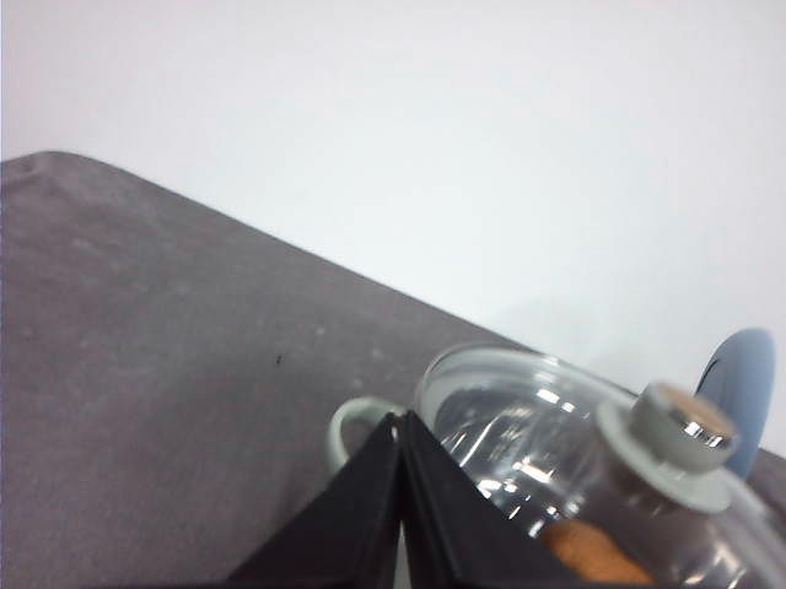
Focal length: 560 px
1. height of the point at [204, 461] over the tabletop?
Its height is 0 mm.
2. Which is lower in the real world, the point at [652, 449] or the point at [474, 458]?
The point at [474, 458] is lower.
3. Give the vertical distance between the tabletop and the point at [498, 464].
It's 78 mm up.
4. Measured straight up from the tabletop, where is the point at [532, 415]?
It's 114 mm up.
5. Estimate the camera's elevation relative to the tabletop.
The camera is at 276 mm.
